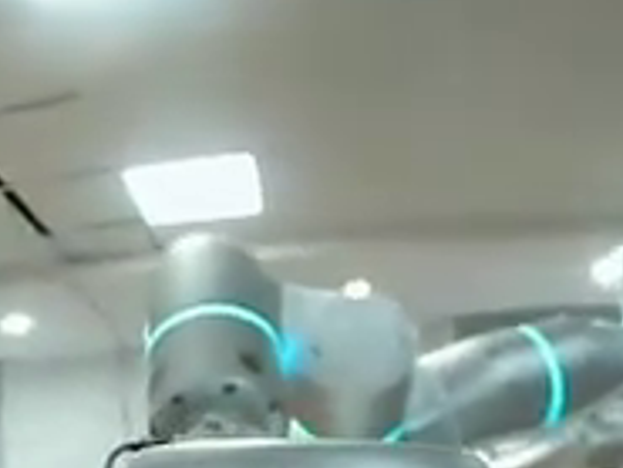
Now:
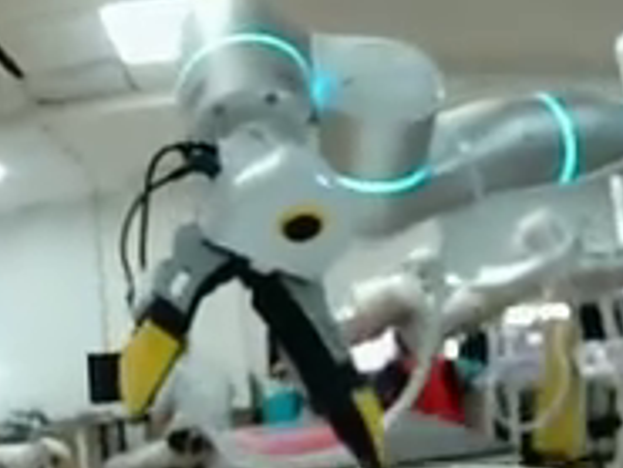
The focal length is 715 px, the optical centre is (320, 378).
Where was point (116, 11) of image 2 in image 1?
[139, 174]
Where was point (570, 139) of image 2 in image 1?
[557, 377]
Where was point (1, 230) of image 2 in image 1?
[28, 379]
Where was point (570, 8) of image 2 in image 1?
[586, 162]
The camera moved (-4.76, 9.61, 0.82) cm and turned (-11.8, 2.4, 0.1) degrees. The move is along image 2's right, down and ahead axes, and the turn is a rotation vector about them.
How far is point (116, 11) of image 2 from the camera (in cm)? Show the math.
Match in image 1: (139, 174)
Lens distortion: too large to triangulate
Estimated depth ≈ 276.6 cm
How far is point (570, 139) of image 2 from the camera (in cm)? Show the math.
Match in image 1: (557, 377)
Lens distortion: too large to triangulate
Estimated depth ≈ 61.7 cm
